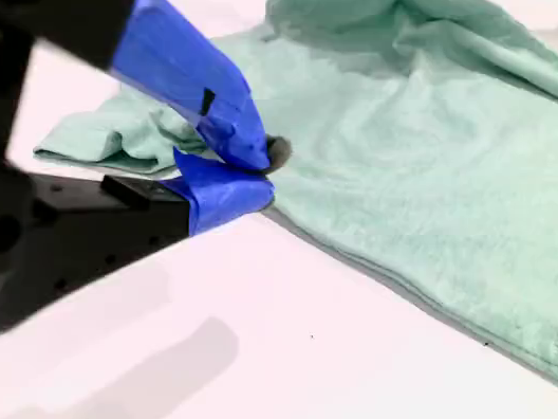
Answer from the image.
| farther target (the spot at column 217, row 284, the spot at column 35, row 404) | The spot at column 217, row 284 |
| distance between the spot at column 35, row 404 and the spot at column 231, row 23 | 32.3 cm |
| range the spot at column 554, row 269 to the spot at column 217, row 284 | 10.9 cm |
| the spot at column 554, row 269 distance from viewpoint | 14.4 cm |
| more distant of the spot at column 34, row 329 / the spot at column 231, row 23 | The spot at column 231, row 23 |
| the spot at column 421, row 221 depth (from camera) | 16.4 cm |
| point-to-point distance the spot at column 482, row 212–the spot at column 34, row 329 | 15.4 cm |
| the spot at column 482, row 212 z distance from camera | 16.7 cm |
